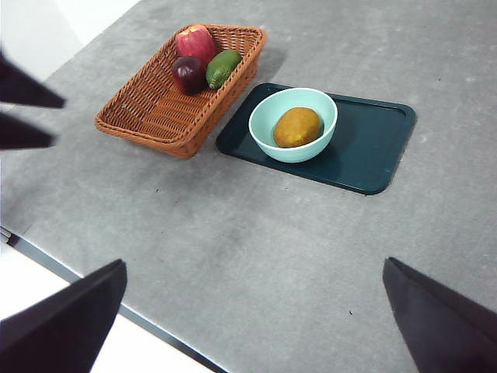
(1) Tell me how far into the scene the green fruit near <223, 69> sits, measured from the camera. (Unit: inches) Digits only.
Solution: 22.8
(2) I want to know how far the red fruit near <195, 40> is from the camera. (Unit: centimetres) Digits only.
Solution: 61.8
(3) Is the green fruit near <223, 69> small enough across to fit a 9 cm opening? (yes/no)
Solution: Yes
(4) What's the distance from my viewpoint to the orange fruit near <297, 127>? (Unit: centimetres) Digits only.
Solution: 47.8
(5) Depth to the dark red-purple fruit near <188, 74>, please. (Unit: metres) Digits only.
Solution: 0.591
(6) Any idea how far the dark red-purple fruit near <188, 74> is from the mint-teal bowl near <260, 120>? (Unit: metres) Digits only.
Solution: 0.174
